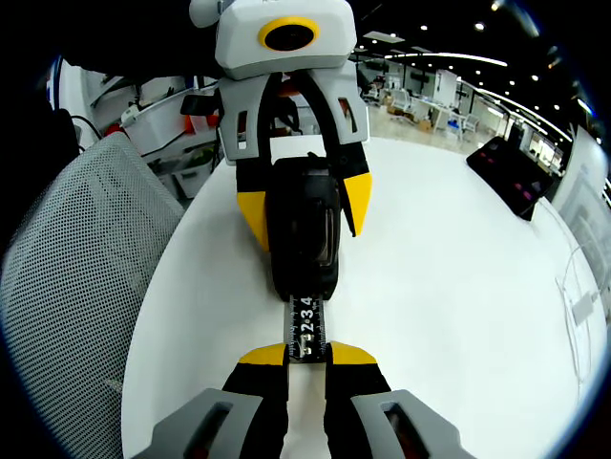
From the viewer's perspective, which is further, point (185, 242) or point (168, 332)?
point (185, 242)

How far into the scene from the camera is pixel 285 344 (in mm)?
97

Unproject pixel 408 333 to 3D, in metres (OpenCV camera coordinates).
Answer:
(0.078, 0.070, 0.130)

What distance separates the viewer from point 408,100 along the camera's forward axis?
2.700 metres

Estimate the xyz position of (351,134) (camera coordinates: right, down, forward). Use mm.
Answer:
(30, -72, 119)

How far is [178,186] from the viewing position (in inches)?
54.36

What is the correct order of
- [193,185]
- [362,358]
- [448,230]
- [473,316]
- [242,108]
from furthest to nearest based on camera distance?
[193,185]
[448,230]
[473,316]
[242,108]
[362,358]

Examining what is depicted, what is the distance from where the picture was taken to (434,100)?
2.876m

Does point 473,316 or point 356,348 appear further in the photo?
point 473,316

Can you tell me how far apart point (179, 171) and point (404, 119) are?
12.098 feet

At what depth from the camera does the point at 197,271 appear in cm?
17.8

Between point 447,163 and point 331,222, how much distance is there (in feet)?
1.412

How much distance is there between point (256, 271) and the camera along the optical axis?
178 millimetres

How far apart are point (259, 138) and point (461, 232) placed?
0.249 meters

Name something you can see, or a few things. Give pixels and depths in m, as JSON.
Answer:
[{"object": "case", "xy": [304, 224], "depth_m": 0.116}, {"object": "blade", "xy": [306, 328], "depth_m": 0.121}]

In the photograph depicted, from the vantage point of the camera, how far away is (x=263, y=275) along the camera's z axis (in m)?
0.174

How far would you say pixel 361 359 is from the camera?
8.3 centimetres

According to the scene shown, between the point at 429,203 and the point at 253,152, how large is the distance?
0.238m
